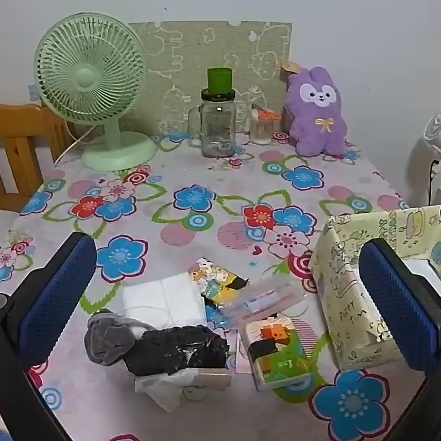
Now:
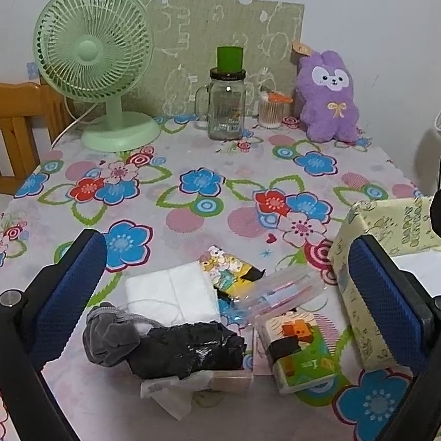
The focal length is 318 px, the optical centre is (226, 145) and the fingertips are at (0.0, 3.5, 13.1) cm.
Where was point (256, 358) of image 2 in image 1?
[239, 358]
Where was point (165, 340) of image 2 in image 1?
[156, 341]
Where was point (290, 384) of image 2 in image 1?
[267, 381]
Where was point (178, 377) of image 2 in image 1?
[167, 374]
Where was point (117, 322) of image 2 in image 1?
[114, 325]
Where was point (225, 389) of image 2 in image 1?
[210, 385]
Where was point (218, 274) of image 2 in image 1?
[206, 283]
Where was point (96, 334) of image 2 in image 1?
[96, 336]
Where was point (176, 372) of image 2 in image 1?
[166, 369]
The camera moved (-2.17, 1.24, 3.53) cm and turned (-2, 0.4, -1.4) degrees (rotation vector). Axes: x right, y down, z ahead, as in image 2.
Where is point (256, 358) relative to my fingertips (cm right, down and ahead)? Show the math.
In image 1: (239, 358)
Lens distortion: too large to triangulate
Estimated depth ≈ 24.4 cm
Right of the camera ≈ 2.8 cm
Down from the camera ≈ 19.6 cm
From the fingertips = (right, down, depth) − fingertips = (2.8, 19.6, 24.4) − (0.0, 3.5, 13.1) = (2.8, 16.1, 11.3) cm
Between the fingers? no
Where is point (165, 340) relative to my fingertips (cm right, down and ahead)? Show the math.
In image 1: (156, 341)
Lens distortion: too large to triangulate
Estimated depth ≈ 23.3 cm
Right of the camera ≈ -5.3 cm
Down from the camera ≈ 16.8 cm
From the fingertips = (right, down, depth) − fingertips = (-5.3, 16.8, 23.3) − (0.0, 3.5, 13.1) = (-5.3, 13.3, 10.2) cm
Between the fingers? no
